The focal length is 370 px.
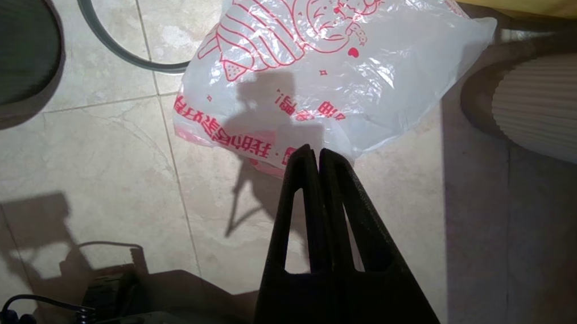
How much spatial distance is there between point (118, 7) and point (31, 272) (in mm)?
494

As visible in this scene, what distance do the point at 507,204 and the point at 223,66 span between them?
599 millimetres

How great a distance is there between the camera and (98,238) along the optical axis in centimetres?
65.7

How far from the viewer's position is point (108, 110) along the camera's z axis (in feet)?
2.01

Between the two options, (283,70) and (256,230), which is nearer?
(283,70)

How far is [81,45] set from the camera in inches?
23.00

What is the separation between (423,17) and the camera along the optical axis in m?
0.51

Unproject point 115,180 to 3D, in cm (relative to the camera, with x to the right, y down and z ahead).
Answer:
(-30.0, 3.3, 63.8)

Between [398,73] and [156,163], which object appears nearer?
[398,73]

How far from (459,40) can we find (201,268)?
1.899 feet

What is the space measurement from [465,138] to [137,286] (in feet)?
2.15

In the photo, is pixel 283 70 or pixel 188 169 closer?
pixel 283 70

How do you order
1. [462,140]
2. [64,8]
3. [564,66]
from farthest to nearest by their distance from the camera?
[462,140] → [64,8] → [564,66]

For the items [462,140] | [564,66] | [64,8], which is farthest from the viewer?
[462,140]

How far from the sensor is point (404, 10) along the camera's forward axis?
509 mm

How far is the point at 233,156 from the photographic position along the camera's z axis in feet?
2.12

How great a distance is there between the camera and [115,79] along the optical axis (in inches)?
23.65

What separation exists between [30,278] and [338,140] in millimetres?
610

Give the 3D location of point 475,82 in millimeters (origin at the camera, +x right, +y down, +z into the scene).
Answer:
(322, -136, 628)

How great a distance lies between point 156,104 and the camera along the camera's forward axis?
616mm

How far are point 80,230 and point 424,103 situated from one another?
0.62 metres

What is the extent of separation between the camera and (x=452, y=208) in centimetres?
70.5

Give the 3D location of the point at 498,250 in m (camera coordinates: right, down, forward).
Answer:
(0.428, 0.182, 0.732)
